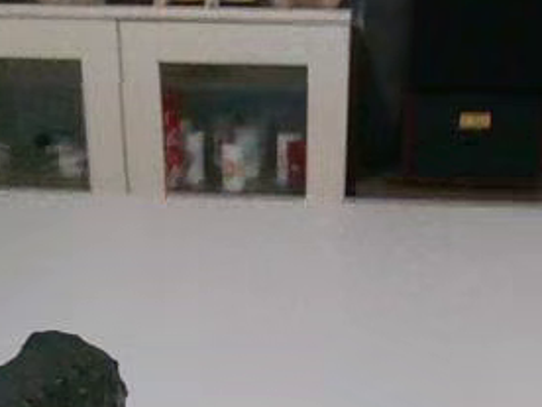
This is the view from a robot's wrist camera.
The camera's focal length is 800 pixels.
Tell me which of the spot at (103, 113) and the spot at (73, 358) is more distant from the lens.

The spot at (103, 113)

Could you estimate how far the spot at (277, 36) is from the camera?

1.20 meters

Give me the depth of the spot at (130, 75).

1.24 meters

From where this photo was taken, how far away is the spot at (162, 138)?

1.26 meters

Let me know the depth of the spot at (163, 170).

1.27 meters

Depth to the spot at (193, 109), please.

1.30 meters

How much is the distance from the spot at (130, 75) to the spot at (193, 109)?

0.11 meters

